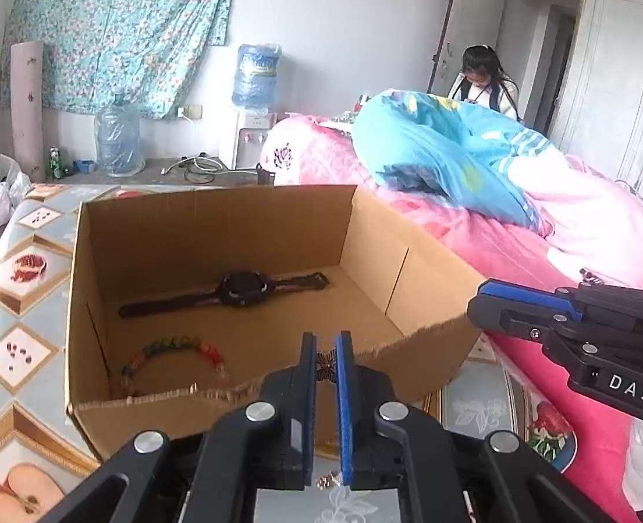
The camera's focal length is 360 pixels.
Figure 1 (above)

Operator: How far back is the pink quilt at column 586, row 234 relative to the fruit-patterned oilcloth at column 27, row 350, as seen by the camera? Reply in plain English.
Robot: Roughly 28.8cm farther from the camera.
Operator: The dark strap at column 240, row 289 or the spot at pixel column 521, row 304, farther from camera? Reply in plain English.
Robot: The dark strap at column 240, row 289 is more distant.
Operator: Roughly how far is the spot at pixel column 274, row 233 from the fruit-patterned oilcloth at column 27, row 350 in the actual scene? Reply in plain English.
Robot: Around 29.2cm.
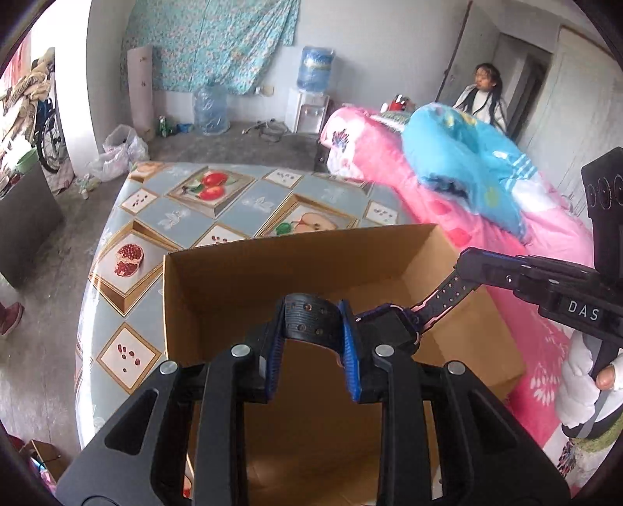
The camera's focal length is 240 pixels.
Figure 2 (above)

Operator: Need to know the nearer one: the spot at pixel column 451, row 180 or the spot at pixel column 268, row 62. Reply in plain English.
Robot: The spot at pixel column 451, row 180 sits closer.
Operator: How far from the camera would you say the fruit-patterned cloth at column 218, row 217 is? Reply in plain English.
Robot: I'd say 36.4cm.
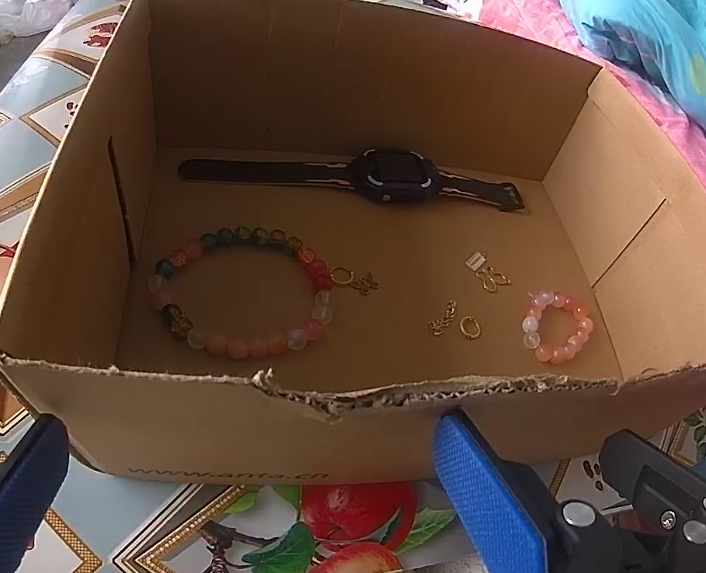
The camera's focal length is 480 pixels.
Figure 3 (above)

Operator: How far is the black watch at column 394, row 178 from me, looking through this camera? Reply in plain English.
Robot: 29.3cm from the camera.
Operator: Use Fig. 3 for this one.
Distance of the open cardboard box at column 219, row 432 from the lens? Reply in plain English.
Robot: Approximately 11.9cm.
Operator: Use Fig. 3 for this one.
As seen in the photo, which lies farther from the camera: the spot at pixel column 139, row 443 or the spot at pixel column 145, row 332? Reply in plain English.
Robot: I'd go with the spot at pixel column 145, row 332.
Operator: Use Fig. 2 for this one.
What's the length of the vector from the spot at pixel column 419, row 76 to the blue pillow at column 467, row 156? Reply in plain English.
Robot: Around 208.9cm, point to point.
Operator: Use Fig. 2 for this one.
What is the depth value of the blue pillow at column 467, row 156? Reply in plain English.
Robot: Roughly 40.3cm from the viewpoint.
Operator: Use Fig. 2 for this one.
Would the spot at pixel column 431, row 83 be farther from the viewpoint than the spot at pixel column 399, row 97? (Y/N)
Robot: Y
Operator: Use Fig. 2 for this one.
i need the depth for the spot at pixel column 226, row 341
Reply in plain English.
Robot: Maybe 24.0cm.
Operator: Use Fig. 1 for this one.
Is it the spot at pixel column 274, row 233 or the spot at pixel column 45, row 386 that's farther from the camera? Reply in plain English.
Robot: It's the spot at pixel column 274, row 233.
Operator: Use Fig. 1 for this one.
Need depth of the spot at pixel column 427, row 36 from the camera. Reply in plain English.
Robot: Close to 221.1cm.
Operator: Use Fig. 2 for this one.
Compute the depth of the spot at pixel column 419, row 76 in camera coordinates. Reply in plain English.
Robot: The depth is 170.9cm.
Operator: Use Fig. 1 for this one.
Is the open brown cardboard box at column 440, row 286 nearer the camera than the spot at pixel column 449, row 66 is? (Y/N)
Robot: Y
